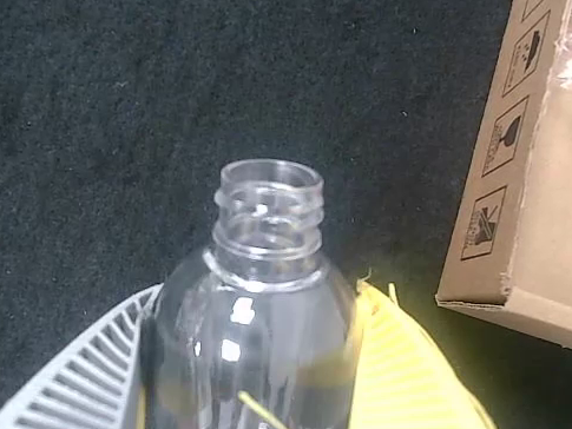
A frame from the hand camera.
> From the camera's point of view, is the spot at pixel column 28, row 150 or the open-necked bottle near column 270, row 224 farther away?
the spot at pixel column 28, row 150
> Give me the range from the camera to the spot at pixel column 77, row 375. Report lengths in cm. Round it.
9 centimetres
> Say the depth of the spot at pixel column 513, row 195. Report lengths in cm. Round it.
16 centimetres
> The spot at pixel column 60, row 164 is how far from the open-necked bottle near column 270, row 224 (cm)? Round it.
12 centimetres
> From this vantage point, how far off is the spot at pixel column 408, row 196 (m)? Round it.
0.20 metres
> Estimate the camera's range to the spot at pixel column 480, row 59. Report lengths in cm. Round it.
22 centimetres
